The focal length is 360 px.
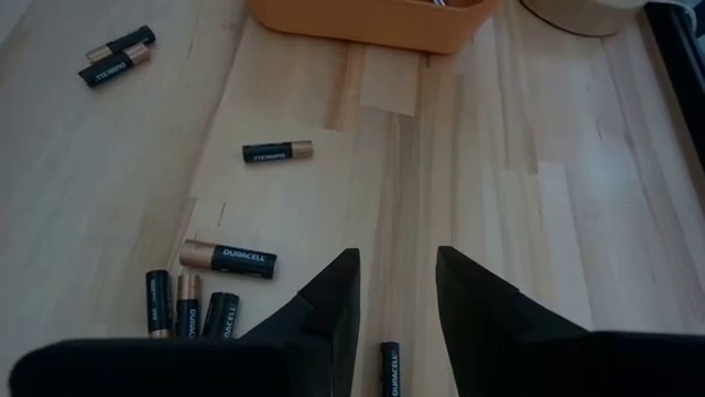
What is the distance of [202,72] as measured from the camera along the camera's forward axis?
9.62 inches

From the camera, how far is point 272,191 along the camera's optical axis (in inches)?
8.59

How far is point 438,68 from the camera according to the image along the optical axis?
0.287 meters

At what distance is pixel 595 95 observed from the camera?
12.17 inches

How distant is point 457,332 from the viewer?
83 millimetres

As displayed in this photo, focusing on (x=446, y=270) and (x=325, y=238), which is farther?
(x=325, y=238)

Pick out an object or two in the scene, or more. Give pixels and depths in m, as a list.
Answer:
- pale wooden counter (484, 199): 0.244 m

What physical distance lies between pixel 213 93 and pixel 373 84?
114mm

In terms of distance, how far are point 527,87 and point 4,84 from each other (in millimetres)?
366

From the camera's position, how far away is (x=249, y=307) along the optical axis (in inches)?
7.44

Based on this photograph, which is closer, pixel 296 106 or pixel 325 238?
pixel 325 238

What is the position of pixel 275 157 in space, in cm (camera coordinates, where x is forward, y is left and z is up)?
(22.3, 4.9, 2.7)

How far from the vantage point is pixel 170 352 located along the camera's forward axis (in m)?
0.036

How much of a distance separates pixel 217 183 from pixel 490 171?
18.4cm

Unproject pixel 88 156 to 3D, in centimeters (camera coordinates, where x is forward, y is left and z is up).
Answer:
(20.6, 15.5, 2.6)

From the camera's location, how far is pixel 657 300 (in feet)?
0.776

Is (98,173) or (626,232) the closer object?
(98,173)

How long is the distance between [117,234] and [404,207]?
0.543ft
